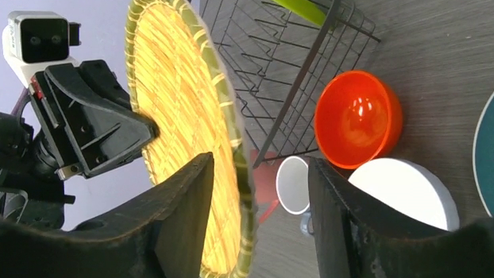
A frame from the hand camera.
Suppose the left side of the image were blacked out. Would the orange-red bowl at pixel [358, 110] be hidden?
Options: no | yes
=> no
For someone facing the lens head-on, which arm, right or left, would have to reach across their body to touch the orange-red bowl at pixel [358, 110]?
Options: left | right
=> right
